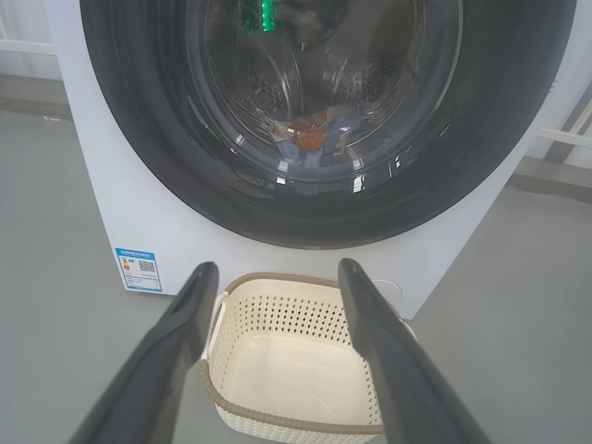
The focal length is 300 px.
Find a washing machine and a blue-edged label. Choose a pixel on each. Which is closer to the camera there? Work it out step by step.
Washing machine: at (245, 159), depth ≈ 40.5 cm
Blue-edged label: at (137, 261), depth ≈ 52.3 cm
Depths: 40.5 < 52.3
Closer: washing machine
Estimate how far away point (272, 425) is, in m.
0.339
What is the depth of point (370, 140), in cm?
42.0
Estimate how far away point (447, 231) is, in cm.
47.4
